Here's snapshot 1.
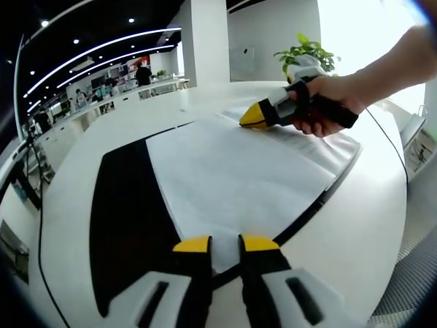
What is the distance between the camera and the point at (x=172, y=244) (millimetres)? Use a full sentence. The photo places the point at (x=172, y=244) at a depth of 120 mm.
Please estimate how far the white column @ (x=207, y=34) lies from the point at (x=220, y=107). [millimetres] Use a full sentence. As the crow flies, the white column @ (x=207, y=34) to the point at (x=220, y=107) is 2725 mm.
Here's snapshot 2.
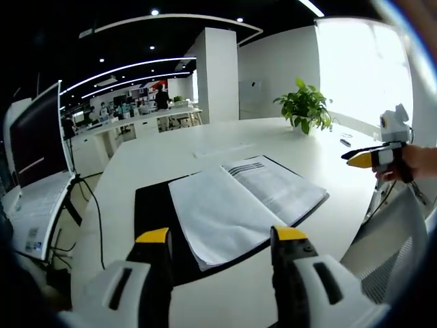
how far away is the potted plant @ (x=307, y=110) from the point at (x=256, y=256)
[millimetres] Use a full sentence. The 3D distance between the point at (x=256, y=256) and the potted plant @ (x=307, y=110) comes to 831 mm.
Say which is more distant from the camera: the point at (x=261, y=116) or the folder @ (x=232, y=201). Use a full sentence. Ranking the point at (x=261, y=116) and the folder @ (x=232, y=201) by depth, the farther comes out as the point at (x=261, y=116).
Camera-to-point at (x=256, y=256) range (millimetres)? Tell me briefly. The point at (x=256, y=256) sits 209 mm from the camera.
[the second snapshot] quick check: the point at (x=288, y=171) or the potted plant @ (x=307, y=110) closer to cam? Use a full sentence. When the point at (x=288, y=171) and the potted plant @ (x=307, y=110) are compared by distance to the camera, the closer is the point at (x=288, y=171).
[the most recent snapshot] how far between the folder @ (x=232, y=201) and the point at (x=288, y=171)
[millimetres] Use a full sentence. From the folder @ (x=232, y=201) to the point at (x=288, y=171) it is 227 mm.
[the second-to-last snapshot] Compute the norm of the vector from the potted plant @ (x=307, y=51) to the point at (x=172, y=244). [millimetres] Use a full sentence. Between the potted plant @ (x=307, y=51) and the point at (x=172, y=244), the distance is 1002 mm.
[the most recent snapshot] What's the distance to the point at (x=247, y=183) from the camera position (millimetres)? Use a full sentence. The camera is separated from the point at (x=247, y=183) by 391 mm.
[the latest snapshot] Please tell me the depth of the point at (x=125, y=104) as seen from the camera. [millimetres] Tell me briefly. The scene depth at the point at (x=125, y=104) is 4362 mm.
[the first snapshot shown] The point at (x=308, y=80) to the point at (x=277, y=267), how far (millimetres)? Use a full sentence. The direct distance between the point at (x=308, y=80) and the point at (x=277, y=267) works out to 254 mm.
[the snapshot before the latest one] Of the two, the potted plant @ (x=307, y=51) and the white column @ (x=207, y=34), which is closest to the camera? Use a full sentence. Comparing the potted plant @ (x=307, y=51) with the white column @ (x=207, y=34), the nearer to the camera is the potted plant.
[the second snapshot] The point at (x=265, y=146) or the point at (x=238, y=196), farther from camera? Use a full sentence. As for the point at (x=265, y=146) and the point at (x=238, y=196), the farther away is the point at (x=265, y=146).
